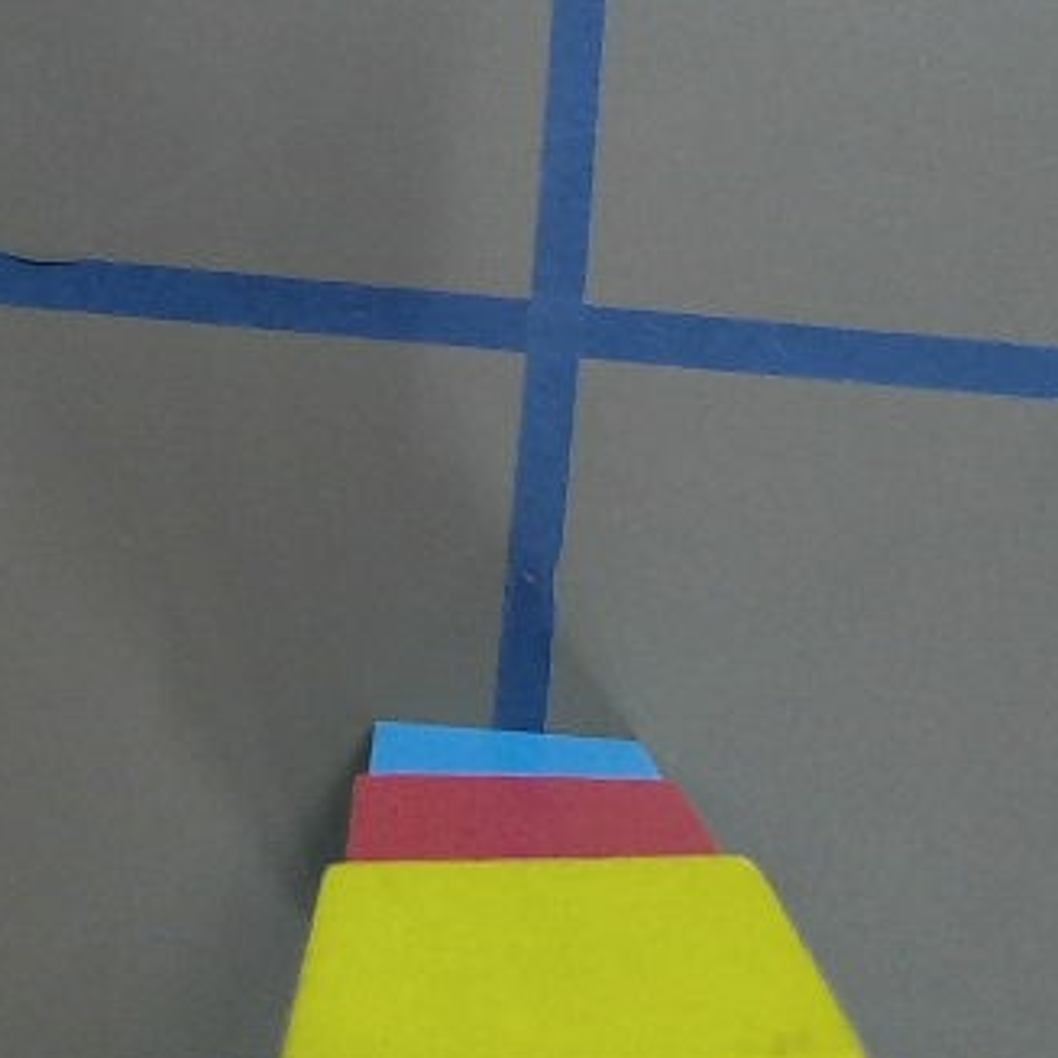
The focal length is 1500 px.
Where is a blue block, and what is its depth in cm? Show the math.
Location: (402, 749)
Edge pixels: (374, 746), (652, 759)
Size in the image = √((652 - 374)² + (759 - 746)²) = 278 px
Real size ≈ 5.0 cm
Depth = focal length × real size / size in the image = 1500 × 5.0 / 278 = 27.0 cm
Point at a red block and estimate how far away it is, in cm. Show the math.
Location: (402, 813)
Edge pixels: (351, 816), (697, 816)
Size in the image = 697 - 351 = 346 px
Real size ≈ 5.4 cm
Depth = focal length × real size / size in the image = 1500 × 5.4 / 346 = 23.4 cm
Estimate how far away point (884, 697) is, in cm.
28.2
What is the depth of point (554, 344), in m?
0.282
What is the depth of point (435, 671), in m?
0.281
